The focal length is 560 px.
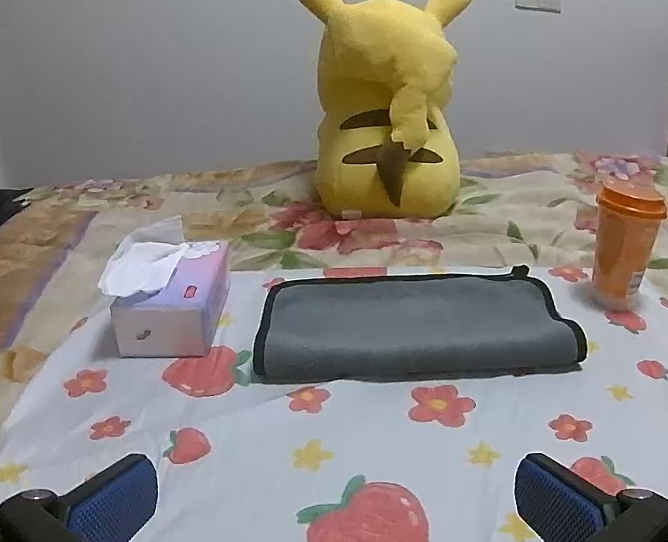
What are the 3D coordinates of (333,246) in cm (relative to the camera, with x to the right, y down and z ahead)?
(-0.1, -3.5, 79.1)

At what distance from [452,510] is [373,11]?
71.8 centimetres

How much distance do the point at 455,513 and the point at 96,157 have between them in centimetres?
189.1

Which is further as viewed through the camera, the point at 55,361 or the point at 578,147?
the point at 578,147

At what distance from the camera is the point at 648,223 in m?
0.53

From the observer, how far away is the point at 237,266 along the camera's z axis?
751mm

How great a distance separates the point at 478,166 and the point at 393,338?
721 millimetres

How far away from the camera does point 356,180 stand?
2.829ft

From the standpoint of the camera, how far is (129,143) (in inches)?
73.29

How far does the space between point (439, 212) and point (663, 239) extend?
391 millimetres

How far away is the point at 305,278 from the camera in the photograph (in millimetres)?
648

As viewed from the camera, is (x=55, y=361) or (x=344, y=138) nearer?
(x=55, y=361)

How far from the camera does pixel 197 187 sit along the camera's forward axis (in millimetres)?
1091

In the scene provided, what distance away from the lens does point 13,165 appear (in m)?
1.86

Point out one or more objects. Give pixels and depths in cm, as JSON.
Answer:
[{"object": "white flowered sheet", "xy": [373, 449], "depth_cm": 39.9}, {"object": "grey towel", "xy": [413, 328], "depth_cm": 52.8}, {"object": "orange cup", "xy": [626, 246], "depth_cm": 55.4}, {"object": "yellow Pikachu plush", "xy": [383, 105], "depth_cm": 84.7}, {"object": "tissue box", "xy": [174, 303], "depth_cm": 49.7}]

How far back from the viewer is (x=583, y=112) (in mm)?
1870

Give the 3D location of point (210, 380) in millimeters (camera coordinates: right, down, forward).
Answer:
(-110, 96, 481)

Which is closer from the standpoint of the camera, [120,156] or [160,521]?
[160,521]
